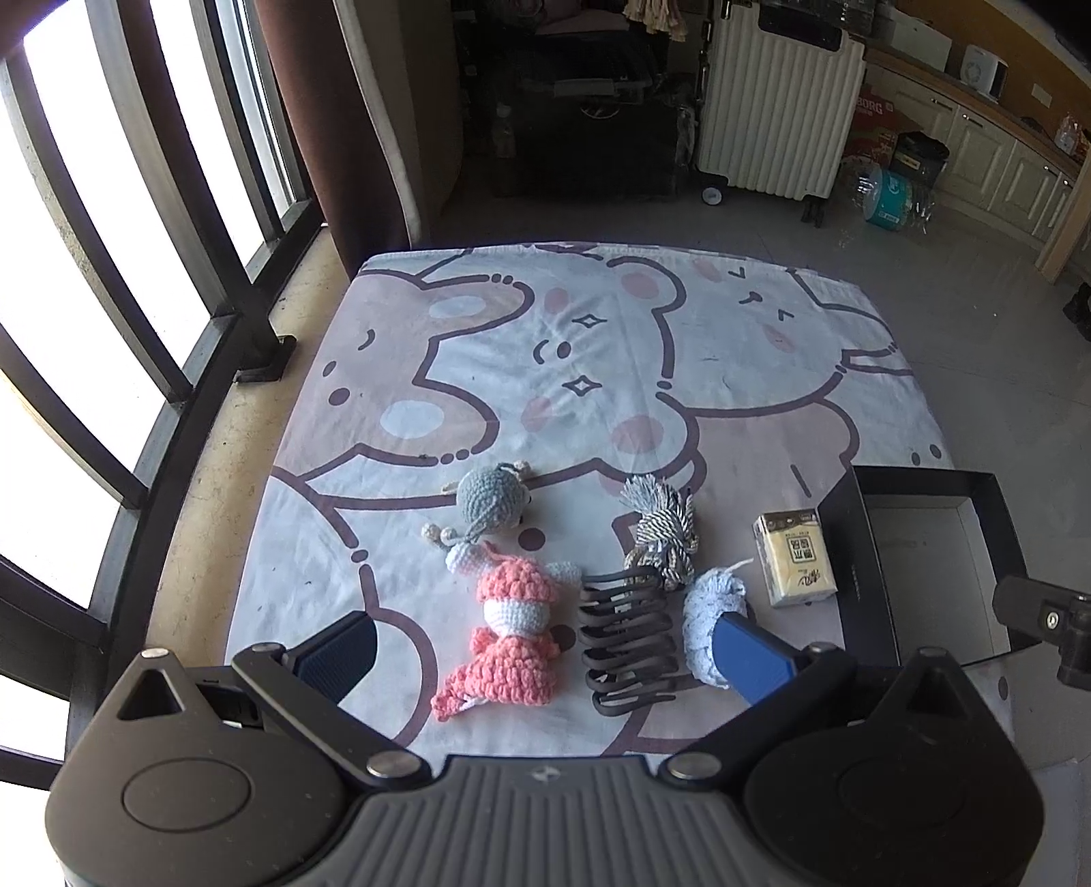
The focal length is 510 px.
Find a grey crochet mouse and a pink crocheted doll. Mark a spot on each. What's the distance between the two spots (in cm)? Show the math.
Grey crochet mouse: pixel (490, 497), depth ≈ 37.6 cm
Pink crocheted doll: pixel (513, 651), depth ≈ 32.9 cm
Offset in the image plane ≈ 10.5 cm
Depth offset = 37.6 − 32.9 = 4.7 cm
Total distance = √(offset in the image plane² + depth offset²) = √(10.5² + 4.7²) = 11.5 cm
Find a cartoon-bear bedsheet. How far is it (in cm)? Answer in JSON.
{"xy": [740, 380], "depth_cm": 49.8}
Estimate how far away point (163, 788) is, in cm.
4.4
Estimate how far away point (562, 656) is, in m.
0.366
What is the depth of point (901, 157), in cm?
100.2
